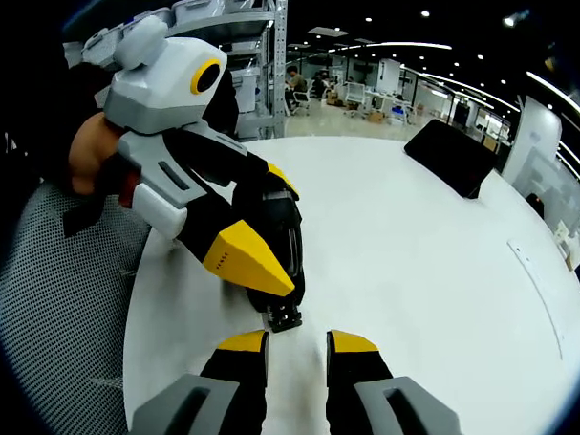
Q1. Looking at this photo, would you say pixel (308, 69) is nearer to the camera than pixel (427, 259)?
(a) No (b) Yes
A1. a

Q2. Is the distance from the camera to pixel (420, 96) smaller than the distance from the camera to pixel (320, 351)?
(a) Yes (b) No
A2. b

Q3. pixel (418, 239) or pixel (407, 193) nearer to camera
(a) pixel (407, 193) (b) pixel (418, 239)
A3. b

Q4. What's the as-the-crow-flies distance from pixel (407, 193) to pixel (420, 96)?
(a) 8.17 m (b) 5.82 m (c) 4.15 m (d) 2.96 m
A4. b

